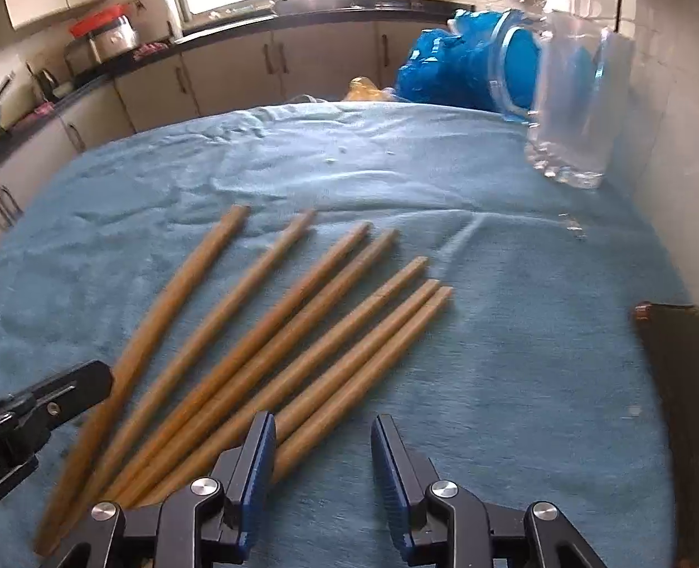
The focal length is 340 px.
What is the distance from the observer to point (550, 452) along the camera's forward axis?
0.113 metres

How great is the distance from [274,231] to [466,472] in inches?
6.53

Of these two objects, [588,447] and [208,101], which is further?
[208,101]

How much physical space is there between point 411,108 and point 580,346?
0.293m

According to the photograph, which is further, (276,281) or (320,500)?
(276,281)

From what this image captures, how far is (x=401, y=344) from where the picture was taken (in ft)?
0.479

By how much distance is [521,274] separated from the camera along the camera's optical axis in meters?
0.176

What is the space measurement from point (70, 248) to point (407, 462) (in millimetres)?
299

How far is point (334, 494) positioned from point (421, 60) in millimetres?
647

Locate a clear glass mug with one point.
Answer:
(573, 106)

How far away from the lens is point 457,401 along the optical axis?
131 millimetres

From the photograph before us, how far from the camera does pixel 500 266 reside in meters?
0.180

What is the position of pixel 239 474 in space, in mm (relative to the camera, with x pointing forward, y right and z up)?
(76, -29, -49)

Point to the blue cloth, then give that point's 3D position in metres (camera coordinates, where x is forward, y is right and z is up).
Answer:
[495, 340], at (0.149, 0.069, -0.024)

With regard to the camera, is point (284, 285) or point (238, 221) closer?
point (284, 285)

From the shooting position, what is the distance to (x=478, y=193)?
226 millimetres

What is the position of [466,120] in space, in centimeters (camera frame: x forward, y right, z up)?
(31.7, 12.4, 17.5)

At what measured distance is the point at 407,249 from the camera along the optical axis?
18.9cm

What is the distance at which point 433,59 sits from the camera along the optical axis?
1.556ft
